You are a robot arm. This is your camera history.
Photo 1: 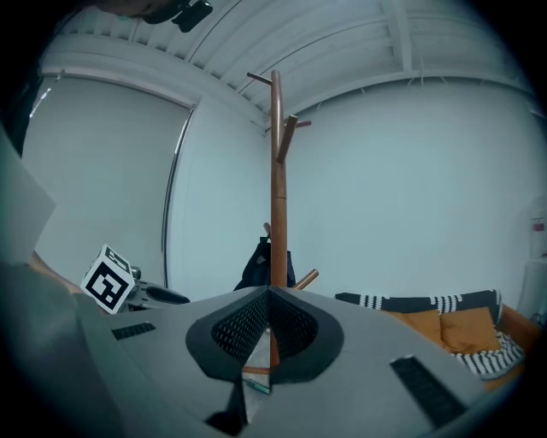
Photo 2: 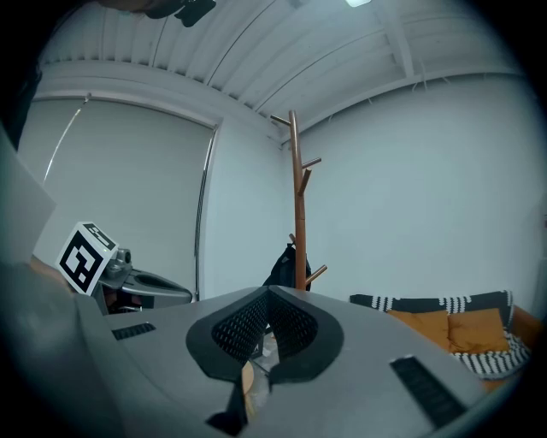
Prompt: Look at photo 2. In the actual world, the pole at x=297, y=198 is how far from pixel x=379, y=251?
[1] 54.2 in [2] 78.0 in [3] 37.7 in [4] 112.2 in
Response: 3

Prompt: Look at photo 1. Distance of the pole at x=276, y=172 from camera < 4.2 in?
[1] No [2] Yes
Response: 1

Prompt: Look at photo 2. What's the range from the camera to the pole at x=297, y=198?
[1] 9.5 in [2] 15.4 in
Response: 2

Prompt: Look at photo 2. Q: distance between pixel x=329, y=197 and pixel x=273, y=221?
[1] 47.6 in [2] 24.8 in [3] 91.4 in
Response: 2

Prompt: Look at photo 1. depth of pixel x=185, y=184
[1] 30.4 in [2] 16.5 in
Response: 1

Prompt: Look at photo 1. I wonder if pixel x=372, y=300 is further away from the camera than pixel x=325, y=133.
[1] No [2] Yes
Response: 1

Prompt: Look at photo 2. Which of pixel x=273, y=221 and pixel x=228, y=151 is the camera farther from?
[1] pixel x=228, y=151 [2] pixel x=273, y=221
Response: 2

